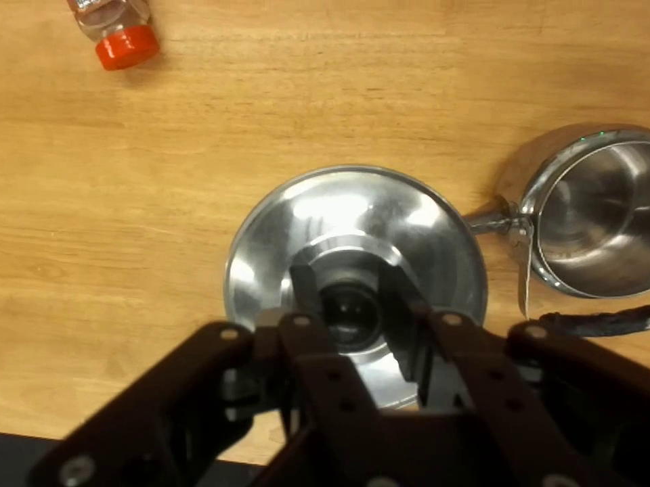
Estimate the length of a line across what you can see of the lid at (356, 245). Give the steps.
Real size ≈ 8.6 cm
Opposite edges: (231, 248), (476, 244)
Size in the image = √((476 - 231)² + (248 - 244)²) = 245 px
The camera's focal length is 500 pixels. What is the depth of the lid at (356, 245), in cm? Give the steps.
Depth = focal length × real size / size in the image = 500 × 8.6 / 245 = 17.6 cm
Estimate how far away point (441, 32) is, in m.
0.35
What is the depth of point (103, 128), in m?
0.40
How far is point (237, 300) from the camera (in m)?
0.19
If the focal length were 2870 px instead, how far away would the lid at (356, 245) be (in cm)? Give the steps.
Depth = focal length × real size / size in the image = 2870 × 8.6 / 245 = 100.7 cm
